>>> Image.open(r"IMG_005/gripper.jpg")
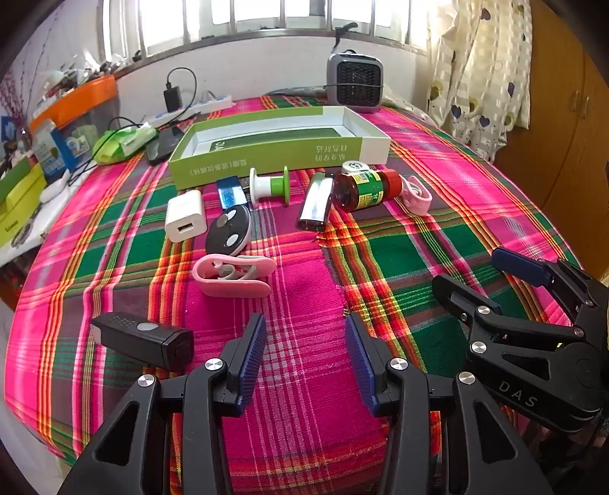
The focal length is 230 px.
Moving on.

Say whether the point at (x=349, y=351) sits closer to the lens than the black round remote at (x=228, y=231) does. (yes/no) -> Yes
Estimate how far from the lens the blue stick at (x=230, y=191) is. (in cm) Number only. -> 18.3
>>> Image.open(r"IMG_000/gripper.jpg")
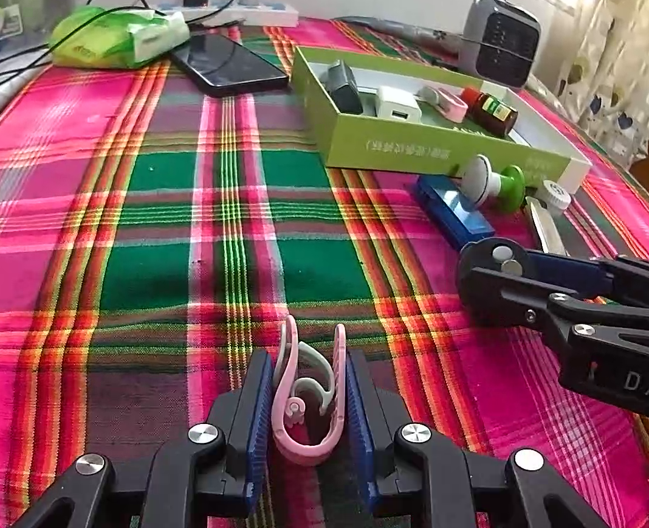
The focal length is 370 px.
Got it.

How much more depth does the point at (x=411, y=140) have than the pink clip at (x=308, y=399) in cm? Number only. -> 9.4
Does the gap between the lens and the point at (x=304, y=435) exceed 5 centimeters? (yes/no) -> Yes
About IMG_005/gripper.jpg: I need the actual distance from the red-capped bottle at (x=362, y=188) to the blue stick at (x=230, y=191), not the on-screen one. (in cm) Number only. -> 10.7
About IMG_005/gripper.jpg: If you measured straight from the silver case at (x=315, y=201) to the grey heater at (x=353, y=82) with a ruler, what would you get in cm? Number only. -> 35.1
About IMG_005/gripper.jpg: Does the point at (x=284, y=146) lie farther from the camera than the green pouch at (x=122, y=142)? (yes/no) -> No
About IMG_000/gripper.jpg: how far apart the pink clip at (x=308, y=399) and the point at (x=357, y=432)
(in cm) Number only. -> 3.4
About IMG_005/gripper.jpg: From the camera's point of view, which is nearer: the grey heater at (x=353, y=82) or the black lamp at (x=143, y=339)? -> black lamp
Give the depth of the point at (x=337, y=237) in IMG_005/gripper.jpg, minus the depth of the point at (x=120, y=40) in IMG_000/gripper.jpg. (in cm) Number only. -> -8.2
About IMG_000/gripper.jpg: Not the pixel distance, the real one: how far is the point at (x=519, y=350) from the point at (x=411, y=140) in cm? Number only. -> 13.0
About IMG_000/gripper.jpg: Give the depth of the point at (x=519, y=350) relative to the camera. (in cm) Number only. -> 15.1
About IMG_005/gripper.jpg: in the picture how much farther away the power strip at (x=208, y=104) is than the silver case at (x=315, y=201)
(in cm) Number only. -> 25.7
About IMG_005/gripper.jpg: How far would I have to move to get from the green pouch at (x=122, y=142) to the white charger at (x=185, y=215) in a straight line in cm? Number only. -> 29.3
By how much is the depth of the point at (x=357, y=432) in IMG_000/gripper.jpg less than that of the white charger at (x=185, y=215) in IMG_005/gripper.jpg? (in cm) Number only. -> 7.4
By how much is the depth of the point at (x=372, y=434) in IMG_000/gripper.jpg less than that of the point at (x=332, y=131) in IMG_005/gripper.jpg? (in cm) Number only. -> 23.5
